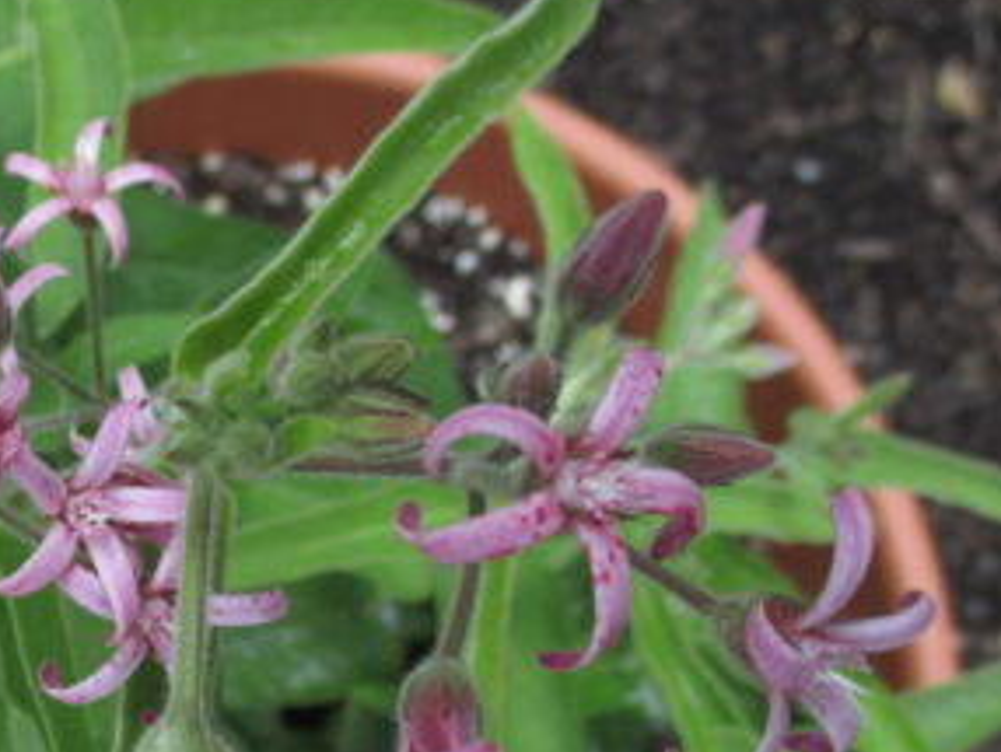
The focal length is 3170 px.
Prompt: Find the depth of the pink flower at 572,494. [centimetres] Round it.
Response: 38 centimetres

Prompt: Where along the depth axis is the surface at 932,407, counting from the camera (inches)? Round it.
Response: 31 inches

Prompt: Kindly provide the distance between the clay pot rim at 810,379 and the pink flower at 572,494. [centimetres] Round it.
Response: 27 centimetres

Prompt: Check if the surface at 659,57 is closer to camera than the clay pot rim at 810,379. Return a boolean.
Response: false

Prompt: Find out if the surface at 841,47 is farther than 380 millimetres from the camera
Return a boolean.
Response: true

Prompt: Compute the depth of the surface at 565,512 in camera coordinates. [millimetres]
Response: 383 millimetres

